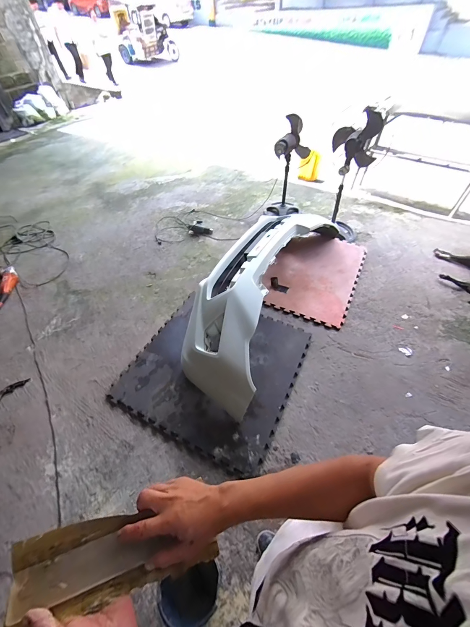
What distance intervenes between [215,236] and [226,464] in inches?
79.53

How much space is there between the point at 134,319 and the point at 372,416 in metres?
1.711

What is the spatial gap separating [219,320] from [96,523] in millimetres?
1138

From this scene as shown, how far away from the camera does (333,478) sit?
0.398 meters

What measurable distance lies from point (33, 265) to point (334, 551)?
2.884 metres

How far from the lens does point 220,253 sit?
239.7 centimetres

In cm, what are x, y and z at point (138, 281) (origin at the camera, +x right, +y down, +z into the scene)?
(-82.1, -27.0, 228.4)

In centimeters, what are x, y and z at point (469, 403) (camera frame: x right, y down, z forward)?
(136.3, 52.6, 155.9)

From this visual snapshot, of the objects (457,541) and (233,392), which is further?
(233,392)

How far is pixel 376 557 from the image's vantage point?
0.249 metres

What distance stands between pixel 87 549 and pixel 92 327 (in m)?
1.787

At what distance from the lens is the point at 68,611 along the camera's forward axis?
347mm

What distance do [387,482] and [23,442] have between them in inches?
70.97

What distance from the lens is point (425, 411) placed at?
1525 millimetres

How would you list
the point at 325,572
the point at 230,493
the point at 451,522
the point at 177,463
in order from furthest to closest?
the point at 177,463
the point at 230,493
the point at 325,572
the point at 451,522

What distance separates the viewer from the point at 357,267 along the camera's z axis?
2.280 meters

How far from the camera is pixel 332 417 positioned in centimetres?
152.2

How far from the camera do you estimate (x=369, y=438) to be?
143.4cm

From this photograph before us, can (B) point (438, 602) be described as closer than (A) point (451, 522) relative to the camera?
Yes

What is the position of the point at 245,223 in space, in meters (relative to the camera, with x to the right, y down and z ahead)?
(0.107, -0.898, 2.685)

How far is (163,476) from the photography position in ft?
4.373

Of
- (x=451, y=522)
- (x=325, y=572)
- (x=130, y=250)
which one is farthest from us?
(x=130, y=250)

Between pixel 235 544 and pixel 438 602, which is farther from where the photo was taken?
pixel 235 544
